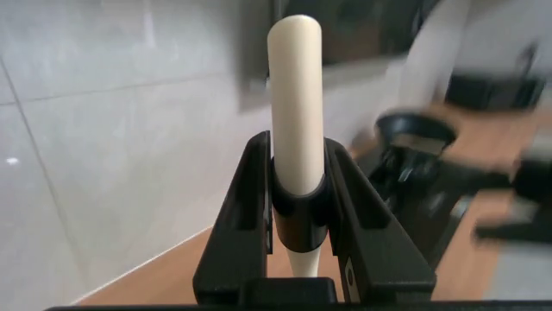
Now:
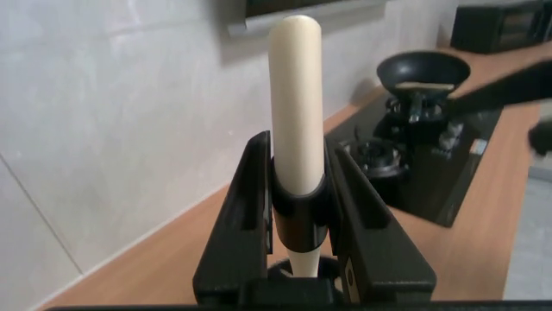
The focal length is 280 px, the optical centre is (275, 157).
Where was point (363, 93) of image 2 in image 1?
[362, 142]
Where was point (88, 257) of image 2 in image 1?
[98, 273]
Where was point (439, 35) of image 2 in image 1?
[434, 94]
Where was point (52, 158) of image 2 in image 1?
[86, 181]
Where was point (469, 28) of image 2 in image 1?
[462, 91]
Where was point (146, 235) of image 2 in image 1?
[152, 257]
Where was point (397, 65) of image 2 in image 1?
[392, 123]
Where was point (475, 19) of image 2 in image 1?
[468, 84]
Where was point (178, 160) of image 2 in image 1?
[190, 190]
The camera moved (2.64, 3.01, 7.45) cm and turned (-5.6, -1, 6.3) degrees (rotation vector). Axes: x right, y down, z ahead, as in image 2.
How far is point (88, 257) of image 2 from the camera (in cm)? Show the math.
In image 1: (98, 273)
Lens distortion: small
Corrected for the turn = (98, 273) rotated by (5.6, 1, -6.3) degrees = (123, 258)
Disparity in x = 123 - 88 = 35 px
Pixels from centre = 123 - 275 = -152 px
Depth = (focal length × move right - pixels from centre × move ahead) / disparity = (280 × 2.64 - (-152) × 7.45) / 35 = (739.2 - (-1132.4)) / 35 = 1871.6 / 35 = 53.5 cm
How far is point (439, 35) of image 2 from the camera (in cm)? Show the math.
In image 1: (434, 94)
Lens distortion: small
Corrected for the turn = (434, 94) rotated by (5.6, 1, -6.3) degrees = (436, 45)
Disparity in y = 45 - 35 = 10 px
Pixels from centre = 45 - 157 = -112 px
Depth = (focal length × move down - pixels from centre × move ahead) / disparity = (280 × 3.01 - (-112) × 7.45) / 10 = (842.8 - (-834.4)) / 10 = 1677.2 / 10 = 167.7 cm
